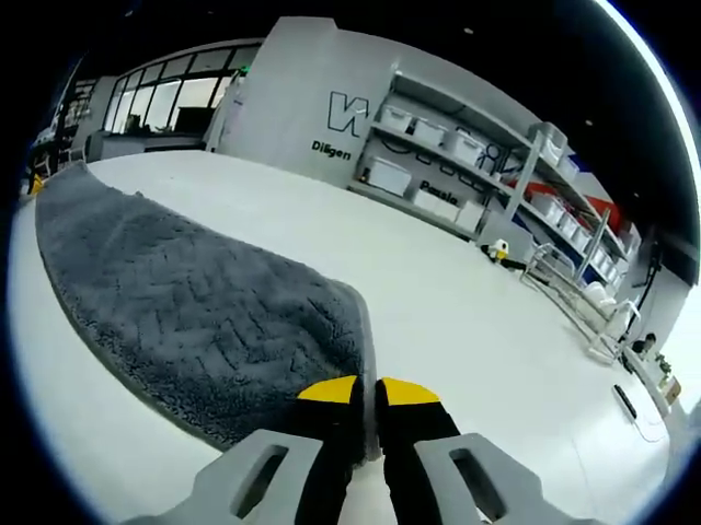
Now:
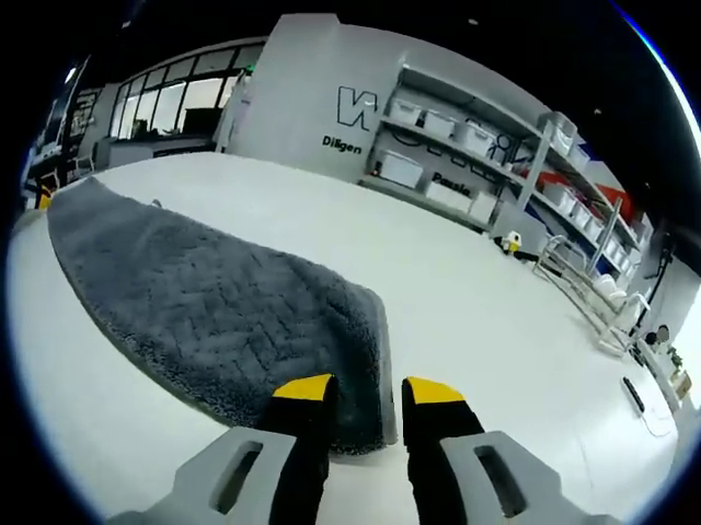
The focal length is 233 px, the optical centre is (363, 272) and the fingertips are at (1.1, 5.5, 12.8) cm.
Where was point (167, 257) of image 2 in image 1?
[140, 247]
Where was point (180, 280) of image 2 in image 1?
[150, 271]
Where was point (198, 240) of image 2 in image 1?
[174, 231]
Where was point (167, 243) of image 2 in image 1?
[143, 233]
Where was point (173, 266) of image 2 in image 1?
[145, 256]
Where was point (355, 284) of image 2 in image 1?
[336, 283]
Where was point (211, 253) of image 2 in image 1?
[186, 245]
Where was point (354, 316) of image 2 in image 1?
[334, 316]
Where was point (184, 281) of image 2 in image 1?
[154, 273]
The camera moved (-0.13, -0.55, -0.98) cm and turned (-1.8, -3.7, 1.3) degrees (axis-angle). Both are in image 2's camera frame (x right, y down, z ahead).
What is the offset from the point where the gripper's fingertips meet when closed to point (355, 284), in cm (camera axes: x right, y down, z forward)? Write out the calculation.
In image 1: (336, 283)
Lens distortion: small
Without the rotation = (336, 283) rotated by (1.8, 3.7, -1.3) degrees = (351, 276)
Parallax in y = 276 − 284 = -8 px, too small to triangulate
Estimated depth ≈ 19.3 cm
Right of the camera = (x − centre x) × depth ÷ focal length = (355 − 363) × 19.3 ÷ 233 = -0.7 cm
Down from the camera = (y − centre y) × depth ÷ focal length = (284 − 272) × 19.3 ÷ 233 = 1.0 cm
From the fingertips = (right, down, depth) − fingertips = (-0.7, 1.0, 19.3) − (1.1, 5.5, 12.8) = (-1.8, -4.5, 6.5) cm
Between the fingers? no
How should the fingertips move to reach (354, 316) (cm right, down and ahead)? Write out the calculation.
In image 1: (334, 316)
Lens distortion: small
Without the rotation = (334, 316) rotated by (1.8, 3.7, -1.3) degrees = (350, 309)
Parallax in y = 309 − 316 = -7 px, too small to triangulate
Estimated depth ≈ 15.3 cm
Right of the camera = (x − centre x) × depth ÷ focal length = (354 − 363) × 15.3 ÷ 233 = -0.6 cm
Down from the camera = (y − centre y) × depth ÷ focal length = (316 − 272) × 15.3 ÷ 233 = 2.9 cm
From the fingertips = (right, down, depth) − fingertips = (-0.6, 2.9, 15.3) − (1.1, 5.5, 12.8) = (-1.7, -2.6, 2.5) cm
Between the fingers? no
